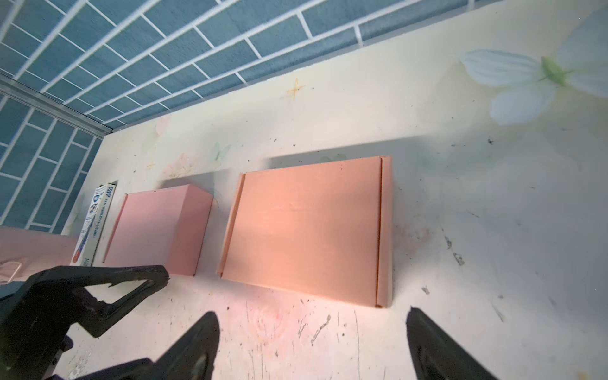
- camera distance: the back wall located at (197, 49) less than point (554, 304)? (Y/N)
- N.
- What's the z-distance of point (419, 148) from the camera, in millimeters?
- 198 mm.
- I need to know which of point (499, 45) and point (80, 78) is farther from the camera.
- Point (80, 78).
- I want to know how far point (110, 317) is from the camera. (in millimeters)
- 187 mm.
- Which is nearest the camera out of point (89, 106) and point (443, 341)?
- Point (443, 341).
